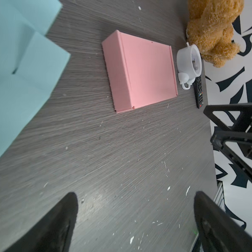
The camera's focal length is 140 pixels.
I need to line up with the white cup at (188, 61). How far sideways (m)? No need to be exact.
The sideways correction needed to align the end effector with the white cup at (188, 61) is 0.15 meters to the right.
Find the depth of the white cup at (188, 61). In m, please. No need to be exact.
In camera coordinates, the white cup at (188, 61) has a depth of 0.39 meters.
